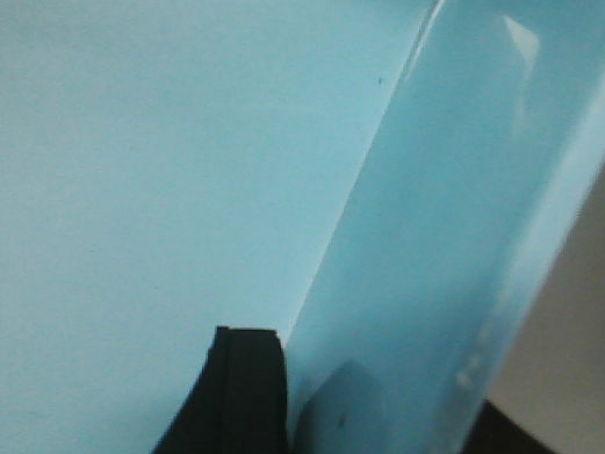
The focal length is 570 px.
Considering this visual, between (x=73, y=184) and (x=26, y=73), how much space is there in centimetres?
2.8

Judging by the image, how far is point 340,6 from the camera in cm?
13.9

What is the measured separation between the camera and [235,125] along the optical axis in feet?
0.476

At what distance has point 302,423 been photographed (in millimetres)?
114

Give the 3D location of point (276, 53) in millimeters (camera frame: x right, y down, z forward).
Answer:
(-6, -43, 141)

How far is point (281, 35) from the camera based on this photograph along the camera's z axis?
139mm

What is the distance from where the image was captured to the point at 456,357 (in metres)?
0.071

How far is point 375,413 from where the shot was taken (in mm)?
87

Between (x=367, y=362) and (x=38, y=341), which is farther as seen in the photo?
(x=38, y=341)

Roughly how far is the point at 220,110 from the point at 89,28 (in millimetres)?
35

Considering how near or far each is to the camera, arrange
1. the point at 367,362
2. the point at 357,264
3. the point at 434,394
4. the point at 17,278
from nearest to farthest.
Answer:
the point at 434,394 < the point at 367,362 < the point at 357,264 < the point at 17,278

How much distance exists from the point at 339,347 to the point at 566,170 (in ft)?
0.205

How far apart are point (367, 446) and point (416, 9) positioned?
104 millimetres

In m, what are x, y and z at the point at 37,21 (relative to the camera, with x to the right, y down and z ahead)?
(-0.061, -0.048, 0.135)

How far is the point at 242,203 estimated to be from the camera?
0.496 feet

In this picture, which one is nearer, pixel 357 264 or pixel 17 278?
pixel 357 264

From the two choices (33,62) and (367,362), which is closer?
(367,362)

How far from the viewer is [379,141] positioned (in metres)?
0.145

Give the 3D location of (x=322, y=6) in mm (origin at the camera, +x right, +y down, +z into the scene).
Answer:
(5, -54, 138)

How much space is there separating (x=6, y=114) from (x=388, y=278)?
10.0 centimetres

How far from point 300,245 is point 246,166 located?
1.02 inches

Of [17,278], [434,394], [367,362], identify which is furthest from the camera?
[17,278]

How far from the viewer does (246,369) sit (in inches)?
3.79
